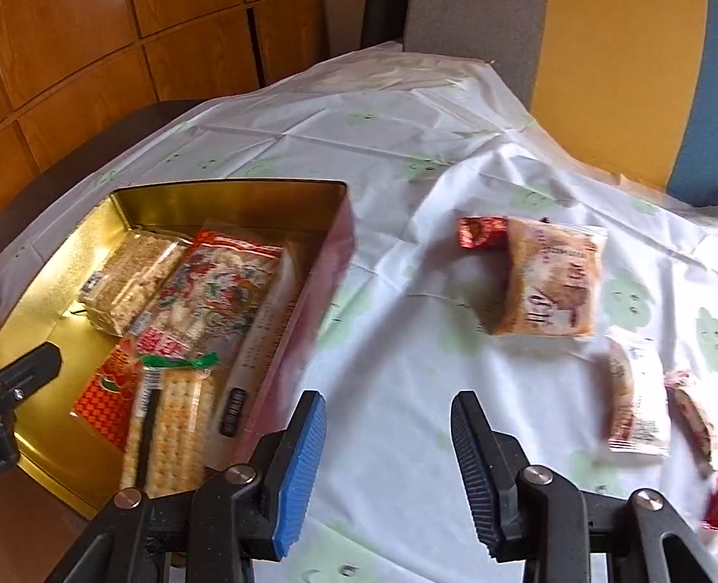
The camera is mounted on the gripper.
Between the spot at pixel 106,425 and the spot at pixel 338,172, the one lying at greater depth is the spot at pixel 338,172.
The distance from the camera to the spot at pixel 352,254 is 29.9 cm.
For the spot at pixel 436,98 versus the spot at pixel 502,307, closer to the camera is the spot at pixel 502,307.
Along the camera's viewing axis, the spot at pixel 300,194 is 30.5 cm out.
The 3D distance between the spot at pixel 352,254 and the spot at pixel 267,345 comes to 10.7 cm.
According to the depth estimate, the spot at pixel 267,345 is 22.7 cm from the camera.
